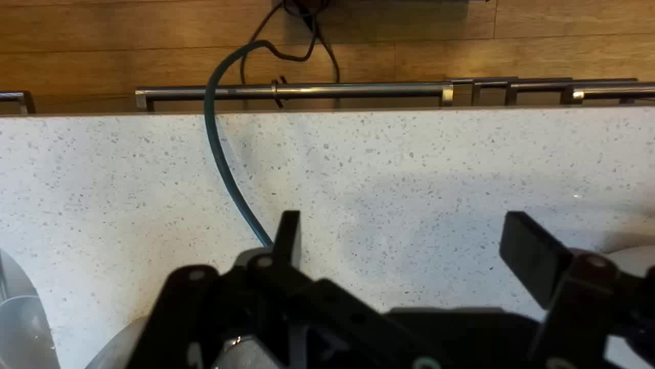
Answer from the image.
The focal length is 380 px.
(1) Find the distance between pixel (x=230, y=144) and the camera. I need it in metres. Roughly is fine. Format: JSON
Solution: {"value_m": 0.33}
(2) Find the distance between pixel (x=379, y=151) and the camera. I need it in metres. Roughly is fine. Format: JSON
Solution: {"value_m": 0.33}
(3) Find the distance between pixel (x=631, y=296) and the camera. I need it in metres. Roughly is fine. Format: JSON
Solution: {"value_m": 0.11}
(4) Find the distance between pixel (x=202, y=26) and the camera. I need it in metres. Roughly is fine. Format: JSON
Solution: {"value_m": 1.16}
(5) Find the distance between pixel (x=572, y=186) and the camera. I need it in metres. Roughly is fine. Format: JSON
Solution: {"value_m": 0.33}
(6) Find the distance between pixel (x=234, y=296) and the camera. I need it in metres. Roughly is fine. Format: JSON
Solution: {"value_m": 0.11}
